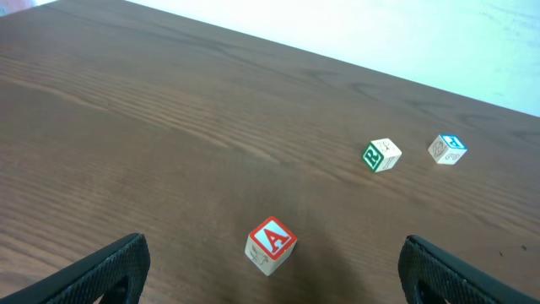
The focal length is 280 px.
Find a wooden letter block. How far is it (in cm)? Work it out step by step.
Pixel: (447, 149)
Edge pixels: (435, 160), (458, 138)
Size in the image = √((458 − 435)² + (160 − 138)²) = 32 px
Actual size ≈ 4.3 cm
Distance = focal length × actual size ÷ size in the image = 280 × 4.3 ÷ 32 = 37.6 cm
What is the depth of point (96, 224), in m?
0.231
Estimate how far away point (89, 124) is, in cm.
31.3
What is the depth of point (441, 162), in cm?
38.4
